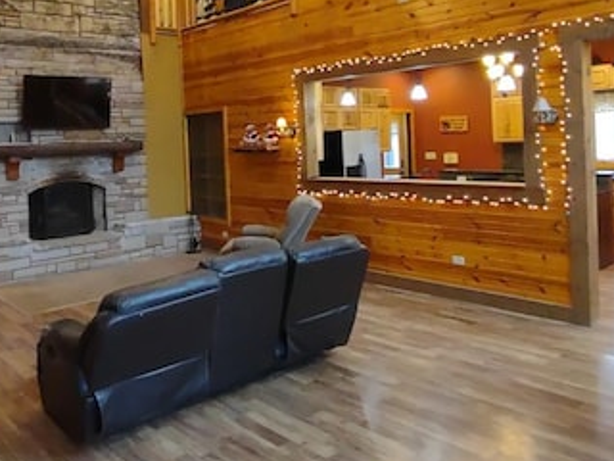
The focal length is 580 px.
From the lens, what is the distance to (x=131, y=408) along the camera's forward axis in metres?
3.09

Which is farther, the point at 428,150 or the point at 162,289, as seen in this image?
the point at 428,150

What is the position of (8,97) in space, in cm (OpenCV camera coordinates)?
(-382, -170, 685)

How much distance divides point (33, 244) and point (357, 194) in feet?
13.6

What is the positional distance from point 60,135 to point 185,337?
5.35m

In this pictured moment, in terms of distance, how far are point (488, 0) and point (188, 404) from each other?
166 inches

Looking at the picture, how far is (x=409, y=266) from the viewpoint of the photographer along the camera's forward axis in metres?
6.22

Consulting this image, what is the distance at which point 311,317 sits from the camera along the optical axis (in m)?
3.96

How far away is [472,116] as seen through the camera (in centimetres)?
909

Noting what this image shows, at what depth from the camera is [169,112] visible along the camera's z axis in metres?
8.50

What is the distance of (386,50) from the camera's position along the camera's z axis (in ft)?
19.5

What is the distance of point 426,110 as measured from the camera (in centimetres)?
962

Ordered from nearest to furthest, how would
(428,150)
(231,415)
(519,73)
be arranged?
(231,415)
(519,73)
(428,150)

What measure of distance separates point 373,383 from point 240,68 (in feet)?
16.5

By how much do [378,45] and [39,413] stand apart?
4610 millimetres

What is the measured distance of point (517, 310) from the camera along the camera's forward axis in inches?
215

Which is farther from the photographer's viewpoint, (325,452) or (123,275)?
(123,275)

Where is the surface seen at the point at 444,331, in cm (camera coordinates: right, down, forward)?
(108, 78, 497)

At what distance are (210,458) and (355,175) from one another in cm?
502

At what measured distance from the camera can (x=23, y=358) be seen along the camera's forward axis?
14.2 feet

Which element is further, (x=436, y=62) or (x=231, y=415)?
(x=436, y=62)

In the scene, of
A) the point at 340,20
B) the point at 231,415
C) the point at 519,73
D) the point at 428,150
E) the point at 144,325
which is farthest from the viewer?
the point at 428,150

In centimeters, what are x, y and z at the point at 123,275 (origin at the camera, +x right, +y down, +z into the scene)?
(-230, 54, 711)
